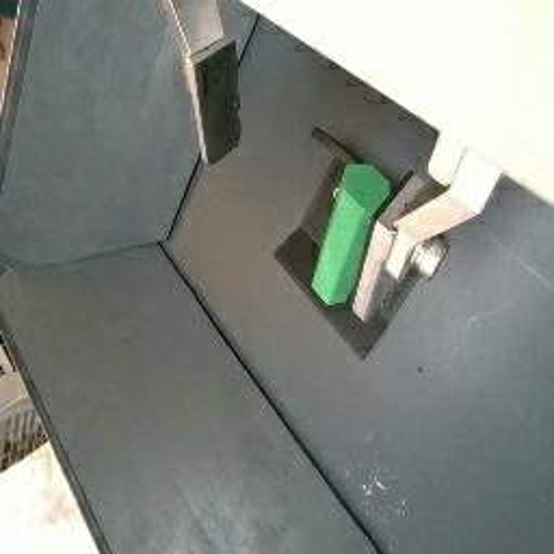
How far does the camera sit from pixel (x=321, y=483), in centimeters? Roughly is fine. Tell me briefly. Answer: From the lens, pixel (x=321, y=483) is about 37 cm away.
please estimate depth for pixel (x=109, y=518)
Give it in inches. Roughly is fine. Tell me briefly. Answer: The z-distance from the camera to pixel (x=109, y=518) is 14 in.
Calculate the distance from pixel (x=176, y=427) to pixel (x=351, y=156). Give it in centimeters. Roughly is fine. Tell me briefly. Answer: As the crow flies, pixel (x=176, y=427) to pixel (x=351, y=156) is 29 cm.
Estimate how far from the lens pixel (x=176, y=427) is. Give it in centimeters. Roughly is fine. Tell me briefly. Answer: The camera is separated from pixel (x=176, y=427) by 39 cm.
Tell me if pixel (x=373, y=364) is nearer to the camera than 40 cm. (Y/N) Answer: Y
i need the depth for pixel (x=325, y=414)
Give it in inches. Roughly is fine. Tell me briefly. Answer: Pixel (x=325, y=414) has a depth from the camera of 15 in.
